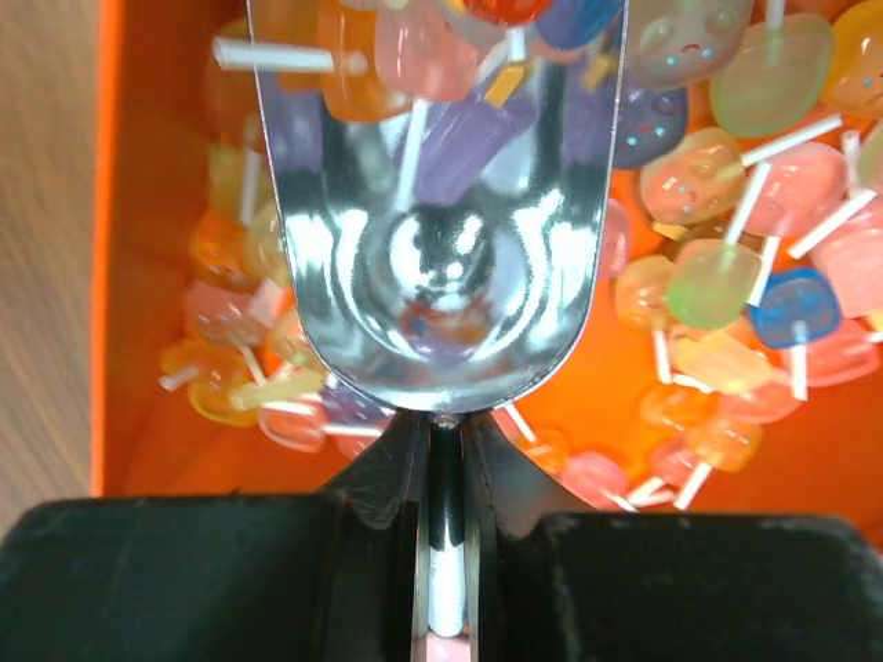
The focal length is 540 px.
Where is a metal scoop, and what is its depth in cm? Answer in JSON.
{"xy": [439, 309], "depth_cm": 10.8}
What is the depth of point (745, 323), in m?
0.14
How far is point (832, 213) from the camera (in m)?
0.12
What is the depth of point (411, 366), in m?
0.11
